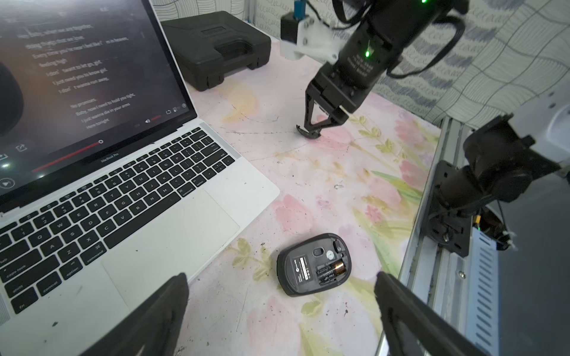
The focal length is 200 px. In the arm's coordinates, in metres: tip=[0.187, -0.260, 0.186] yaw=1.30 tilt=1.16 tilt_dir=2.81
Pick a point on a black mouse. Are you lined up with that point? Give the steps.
Black mouse: at (314, 265)
Going straight down, the gripper lands at: (261, 322)
Gap right in the image ≈ 0.060 m
Gap up in the image ≈ 0.053 m
Image right, in the arm's axes = (cos(yaw), sin(yaw)) = (cos(1.30), sin(1.30)) = (0.267, 0.964)
Image up, in the arm's axes = (-sin(yaw), cos(yaw)) = (-0.964, 0.267)
Move = gap right × image right + gap up × image up = 0.060 × (0.267, 0.964) + 0.053 × (-0.964, 0.267) = (-0.035, 0.072) m
New position = tip + move = (0.187, -0.260) + (-0.035, 0.072) = (0.152, -0.188) m
Distance to move = √((-0.035)² + 0.072²) = 0.080 m
Lined up (within 0.02 m)? 0.080 ≥ 0.02, so no
